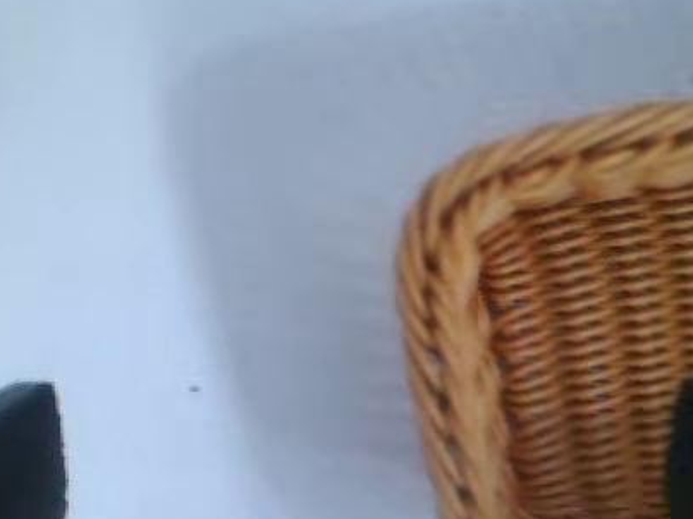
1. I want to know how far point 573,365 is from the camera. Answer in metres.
0.303 metres
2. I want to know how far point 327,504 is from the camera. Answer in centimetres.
32.6 centimetres
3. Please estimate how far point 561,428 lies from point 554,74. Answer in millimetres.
124 millimetres
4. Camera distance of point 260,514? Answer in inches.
12.8 inches
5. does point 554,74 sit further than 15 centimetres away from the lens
yes
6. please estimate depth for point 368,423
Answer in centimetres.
32.3 centimetres
